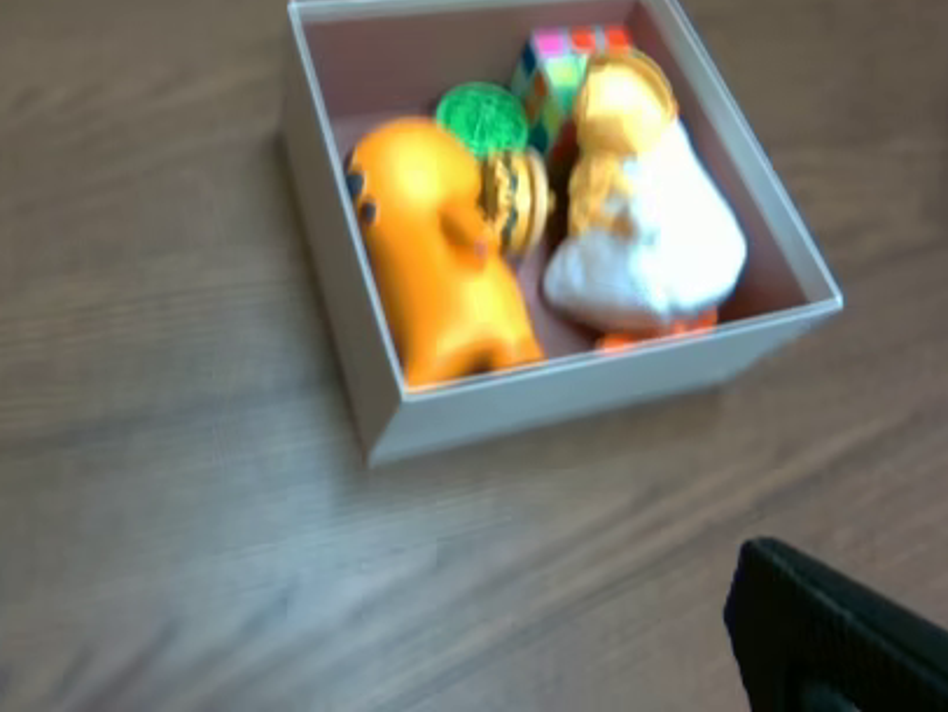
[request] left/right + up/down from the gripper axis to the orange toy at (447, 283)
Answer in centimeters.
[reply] right: 3.5cm, down: 6.3cm
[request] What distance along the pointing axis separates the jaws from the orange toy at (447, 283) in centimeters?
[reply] 21.5cm
